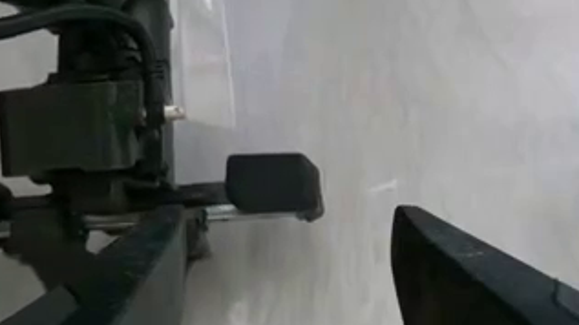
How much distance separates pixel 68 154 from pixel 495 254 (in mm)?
165

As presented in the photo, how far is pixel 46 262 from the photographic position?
244 millimetres

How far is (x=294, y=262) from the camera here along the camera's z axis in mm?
309

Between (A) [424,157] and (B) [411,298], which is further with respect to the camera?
(A) [424,157]

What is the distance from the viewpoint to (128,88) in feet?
0.708

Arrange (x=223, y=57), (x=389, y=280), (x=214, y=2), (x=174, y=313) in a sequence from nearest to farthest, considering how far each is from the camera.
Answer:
(x=174, y=313) → (x=389, y=280) → (x=223, y=57) → (x=214, y=2)

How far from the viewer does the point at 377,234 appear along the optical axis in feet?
1.043

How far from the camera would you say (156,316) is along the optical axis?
0.080 metres

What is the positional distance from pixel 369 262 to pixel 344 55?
0.155 m

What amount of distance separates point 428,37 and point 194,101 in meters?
0.166

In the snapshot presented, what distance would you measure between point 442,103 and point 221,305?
0.185m

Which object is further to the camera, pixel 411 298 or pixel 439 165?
pixel 439 165

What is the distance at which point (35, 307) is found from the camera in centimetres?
6.7

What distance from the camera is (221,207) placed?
0.853 feet

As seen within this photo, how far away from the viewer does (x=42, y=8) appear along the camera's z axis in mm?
198

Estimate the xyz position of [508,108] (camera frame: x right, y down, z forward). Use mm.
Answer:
(132, -33, 370)

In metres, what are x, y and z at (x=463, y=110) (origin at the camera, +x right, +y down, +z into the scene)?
(0.105, -0.032, 0.371)

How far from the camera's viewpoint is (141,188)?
0.817ft

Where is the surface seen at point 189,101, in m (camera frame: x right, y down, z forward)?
(-0.066, -0.040, 0.381)

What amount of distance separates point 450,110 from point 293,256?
0.140 meters

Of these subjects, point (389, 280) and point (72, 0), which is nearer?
point (72, 0)

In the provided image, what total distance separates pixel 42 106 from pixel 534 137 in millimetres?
274

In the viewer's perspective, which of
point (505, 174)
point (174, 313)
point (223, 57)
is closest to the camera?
point (174, 313)
